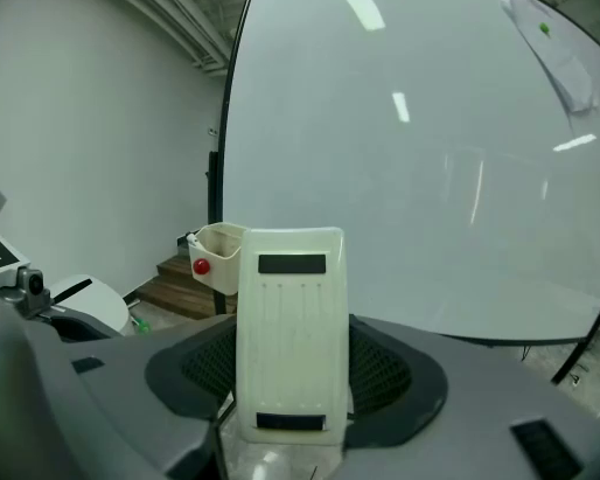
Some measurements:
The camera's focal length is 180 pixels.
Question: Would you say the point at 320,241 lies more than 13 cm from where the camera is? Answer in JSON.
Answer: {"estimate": false}

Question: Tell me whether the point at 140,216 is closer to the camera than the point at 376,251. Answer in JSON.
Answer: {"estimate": false}

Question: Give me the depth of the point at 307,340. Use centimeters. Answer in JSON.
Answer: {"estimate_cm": 8}

